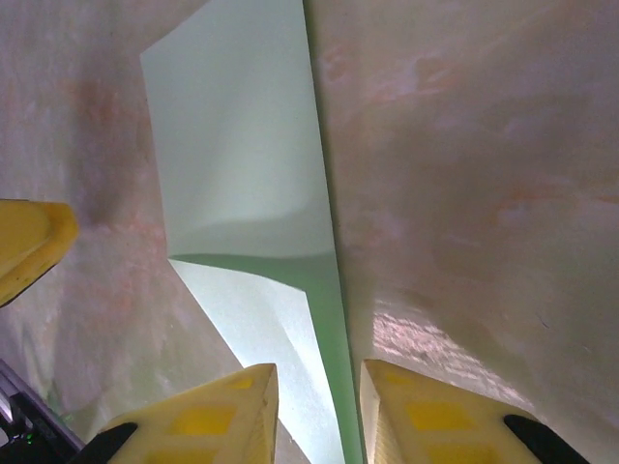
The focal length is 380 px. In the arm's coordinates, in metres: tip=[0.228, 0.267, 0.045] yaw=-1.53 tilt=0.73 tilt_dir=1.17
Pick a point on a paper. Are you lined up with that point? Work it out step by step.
Paper: at (228, 77)
Going straight down, the gripper lands at: (383, 335)
Offset right in the picture ≈ -0.062 m
Offset up in the picture ≈ 0.088 m
Picture right, in the arm's axes = (cos(yaw), sin(yaw)) = (cos(-1.53), sin(-1.53)) = (0.041, -0.999)
Picture up, in the arm's axes = (-sin(yaw), cos(yaw)) = (0.999, 0.041)
Move = offset right * picture right + offset up * picture up = -0.062 * (0.041, -0.999) + 0.088 * (0.999, 0.041) = (0.085, 0.066) m
Goal = tip + move = (0.228, 0.267) + (0.085, 0.066) = (0.313, 0.333) m
Length of the move = sqrt(0.085^2 + 0.066^2) = 0.108 m
Lined up (within 0.02 m)? 0.108 >= 0.02, so no
